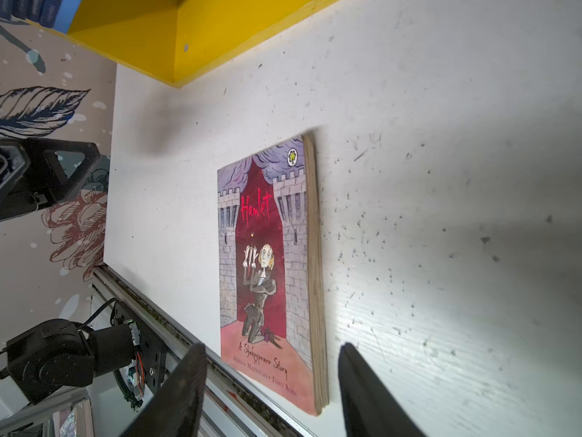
Input: Of pixel [423, 367] and pixel [294, 320], which is a longer way from the camera?
Output: pixel [294, 320]
Input: Of pixel [173, 247] and pixel [52, 113], which is a longer way from the camera?
Output: pixel [52, 113]
Input: Of pixel [245, 74] and pixel [524, 377], which is a longer way from the camera?
Output: pixel [245, 74]
Input: Give the 3D distance separating pixel [173, 247] and pixel [524, 377]. Measure in inches.
Output: 14.1 inches
Input: Give me the depth of pixel [482, 92]. Measure in inches.
Output: 5.6 inches
Input: Calculate the distance from pixel [423, 367] to pixel [294, 320]. Measure in inches.
Output: 3.4 inches
